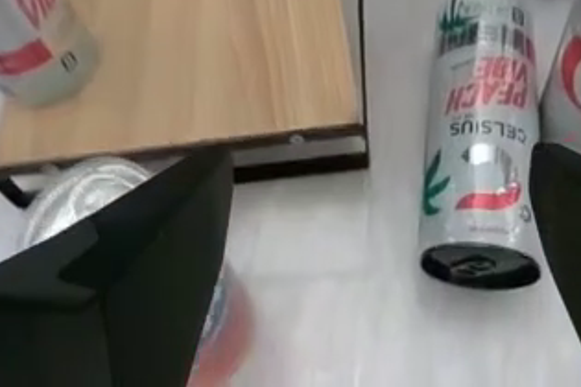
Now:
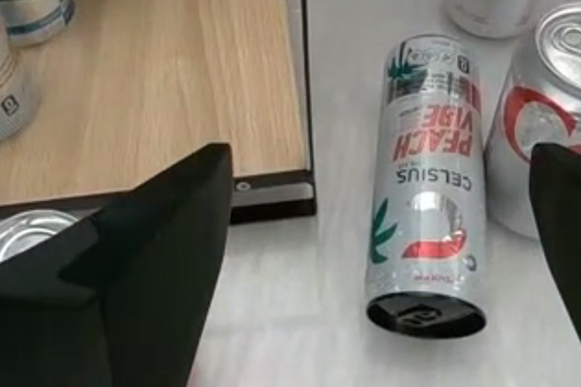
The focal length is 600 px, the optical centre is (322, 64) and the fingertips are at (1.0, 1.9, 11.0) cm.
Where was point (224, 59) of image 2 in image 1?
[274, 14]
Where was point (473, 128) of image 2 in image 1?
[528, 80]
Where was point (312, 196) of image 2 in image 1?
[365, 149]
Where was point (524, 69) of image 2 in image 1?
out of view
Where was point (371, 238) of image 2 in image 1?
[424, 191]
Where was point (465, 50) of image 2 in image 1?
[520, 2]
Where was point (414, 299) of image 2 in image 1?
[468, 249]
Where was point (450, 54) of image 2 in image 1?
[504, 6]
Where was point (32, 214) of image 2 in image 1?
[96, 163]
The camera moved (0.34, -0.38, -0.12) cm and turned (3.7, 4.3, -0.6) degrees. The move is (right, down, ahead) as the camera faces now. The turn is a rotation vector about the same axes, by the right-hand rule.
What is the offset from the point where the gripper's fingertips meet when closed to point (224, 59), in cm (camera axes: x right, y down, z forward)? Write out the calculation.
Same point in image 1: (274, 14)
Lens distortion: small
Corrected for the turn = (274, 14) rotated by (-3.7, -4.3, 0.6) degrees = (229, 52)
Disparity in y = 52 − 59 = -7 px, too small to triangulate
Estimated depth ≈ 35.1 cm
Right of the camera = (x − centre x) × depth / focal length = (224 − 322) × 35.1 / 600 = -5.7 cm
Down from the camera = (y − centre y) × depth / focal length = (59 − 64) × 35.1 / 600 = -0.3 cm
Offset = (right, down, depth) − fingertips = (-5.7, -0.3, 35.1) − (1.0, 1.9, 11.0) = (-6.7, -2.2, 24.1) cm
Between the fingers? no
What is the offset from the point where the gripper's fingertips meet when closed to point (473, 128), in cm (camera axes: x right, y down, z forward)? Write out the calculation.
Same point in image 1: (528, 80)
Lens distortion: small
Corrected for the turn = (528, 80) rotated by (-3.7, -4.3, 0.6) degrees = (479, 120)
Disparity in y = 120 − 128 = -8 px, too small to triangulate
Estimated depth ≈ 30.5 cm
Right of the camera = (x − centre x) × depth / focal length = (473 − 322) × 30.5 / 600 = 7.7 cm
Down from the camera = (y − centre y) × depth / focal length = (128 − 64) × 30.5 / 600 = 3.3 cm
Offset = (right, down, depth) − fingertips = (7.7, 3.3, 30.5) − (1.0, 1.9, 11.0) = (6.7, 1.4, 19.5) cm
Between the fingers? no
